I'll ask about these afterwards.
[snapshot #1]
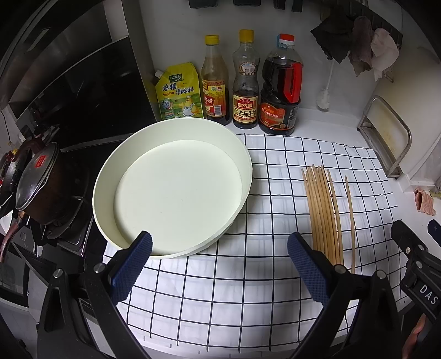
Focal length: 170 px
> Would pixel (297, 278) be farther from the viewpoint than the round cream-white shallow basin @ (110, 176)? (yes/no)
No
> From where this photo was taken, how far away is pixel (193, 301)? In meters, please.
0.216
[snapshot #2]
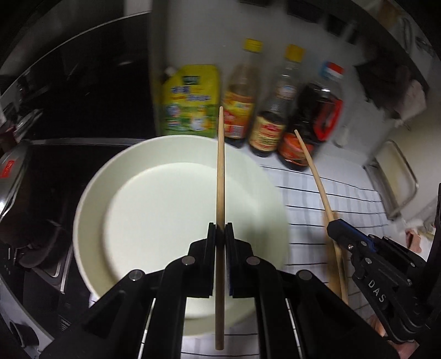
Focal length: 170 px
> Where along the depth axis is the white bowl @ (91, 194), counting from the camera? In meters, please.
0.200
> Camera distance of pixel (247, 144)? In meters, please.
0.404
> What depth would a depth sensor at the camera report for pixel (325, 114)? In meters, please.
0.260
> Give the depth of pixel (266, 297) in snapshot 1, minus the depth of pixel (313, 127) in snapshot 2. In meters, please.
-0.079
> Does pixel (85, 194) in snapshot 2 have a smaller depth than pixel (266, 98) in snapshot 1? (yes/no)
Yes
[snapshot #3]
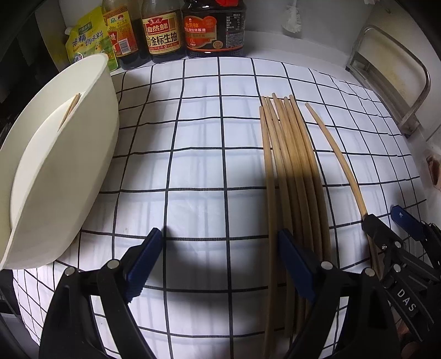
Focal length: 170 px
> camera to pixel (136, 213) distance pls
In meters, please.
0.126
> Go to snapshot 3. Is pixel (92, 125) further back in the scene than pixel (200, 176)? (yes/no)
No
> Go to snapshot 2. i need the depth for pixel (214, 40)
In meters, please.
0.248
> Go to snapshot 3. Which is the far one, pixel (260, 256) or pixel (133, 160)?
pixel (133, 160)
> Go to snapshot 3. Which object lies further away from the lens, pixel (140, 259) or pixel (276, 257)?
pixel (276, 257)
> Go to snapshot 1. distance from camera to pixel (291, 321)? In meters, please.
0.184
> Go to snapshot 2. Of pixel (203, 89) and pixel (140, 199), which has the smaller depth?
pixel (140, 199)
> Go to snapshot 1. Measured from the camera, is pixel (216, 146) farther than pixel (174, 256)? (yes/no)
Yes
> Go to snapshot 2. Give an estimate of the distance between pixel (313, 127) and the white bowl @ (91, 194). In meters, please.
0.415
